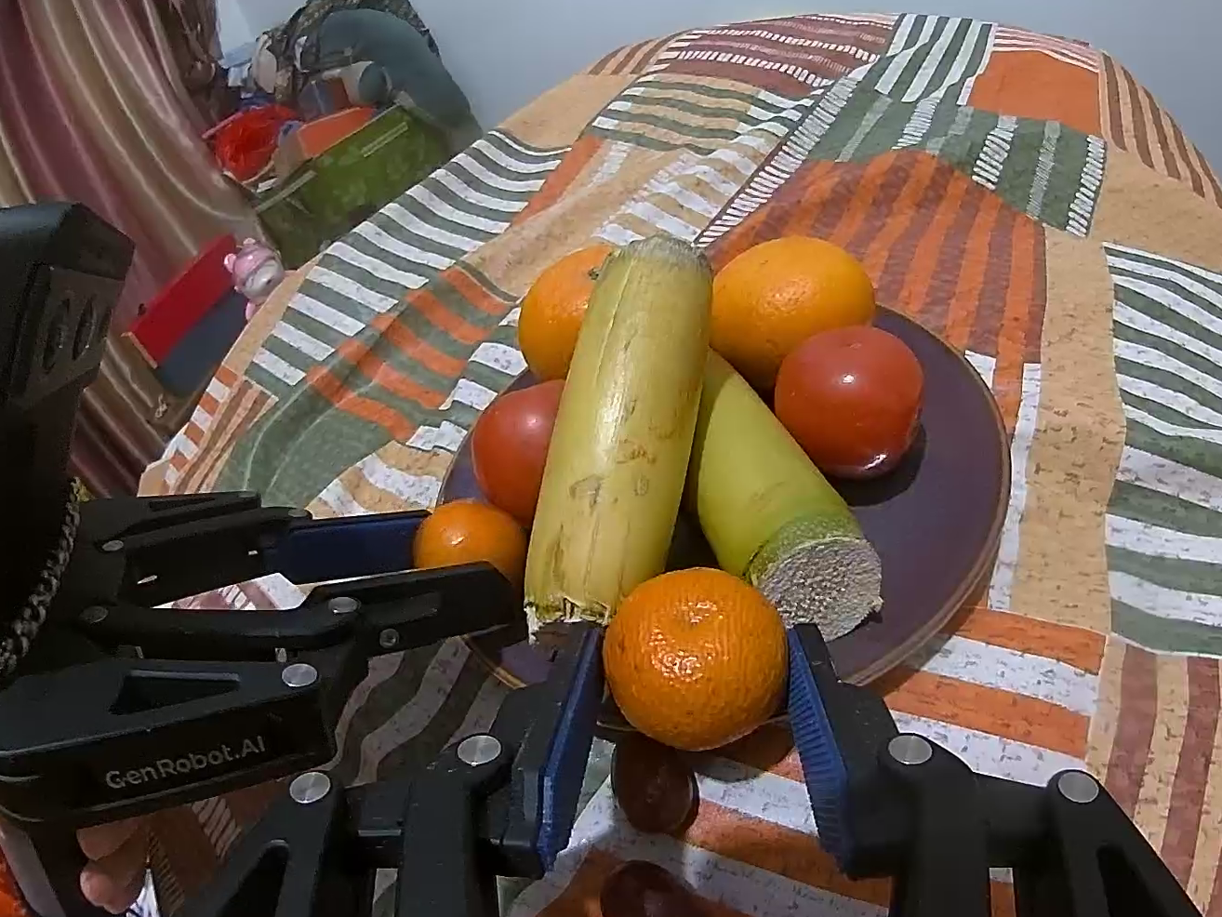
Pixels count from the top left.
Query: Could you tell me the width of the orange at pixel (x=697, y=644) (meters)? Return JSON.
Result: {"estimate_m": 0.035}
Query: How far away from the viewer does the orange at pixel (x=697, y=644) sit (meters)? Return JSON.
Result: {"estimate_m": 0.102}
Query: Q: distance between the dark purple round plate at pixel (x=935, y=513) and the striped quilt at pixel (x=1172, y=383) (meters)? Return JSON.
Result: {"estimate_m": 0.138}
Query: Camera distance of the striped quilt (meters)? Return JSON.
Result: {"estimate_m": 0.168}
